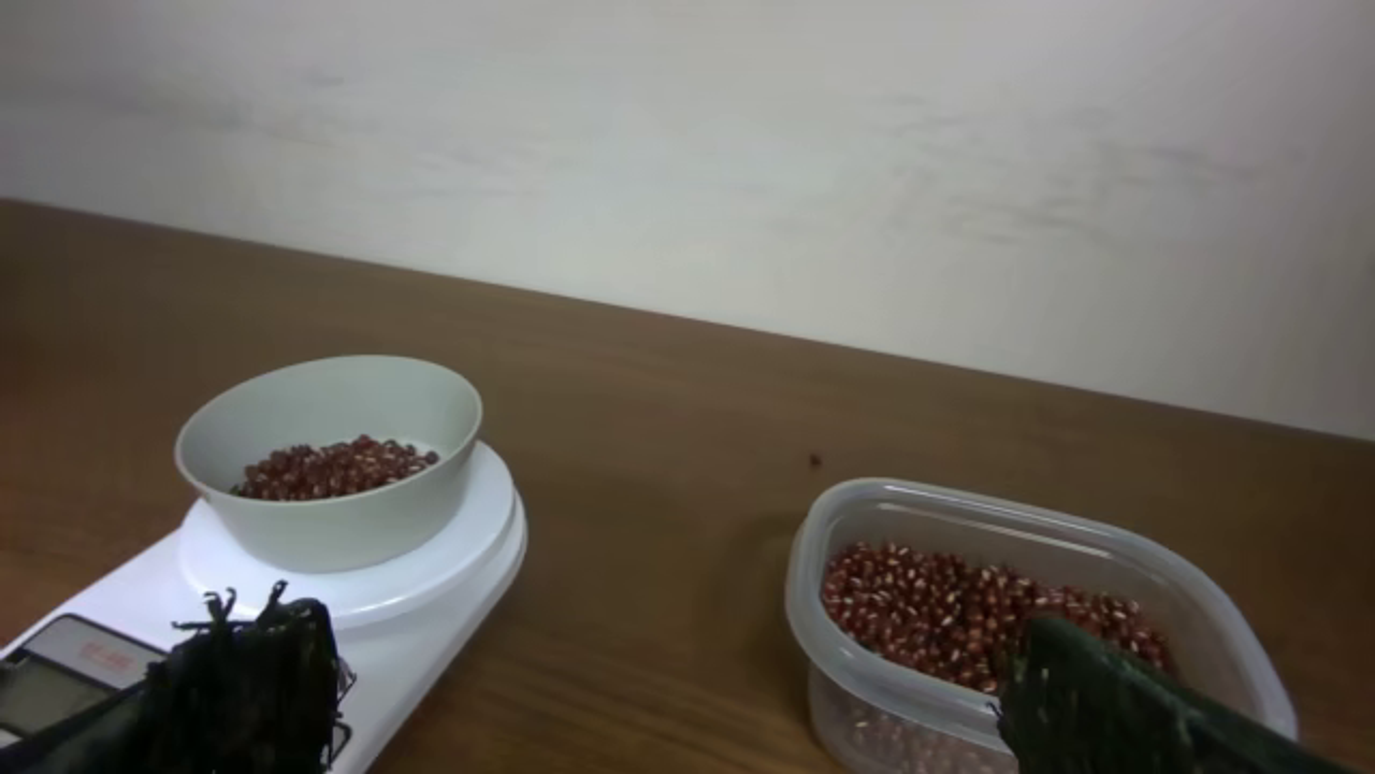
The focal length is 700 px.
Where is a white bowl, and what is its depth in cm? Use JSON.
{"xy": [323, 400], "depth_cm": 34.5}
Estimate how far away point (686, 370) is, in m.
0.561
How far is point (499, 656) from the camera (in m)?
0.304
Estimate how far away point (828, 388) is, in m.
0.553
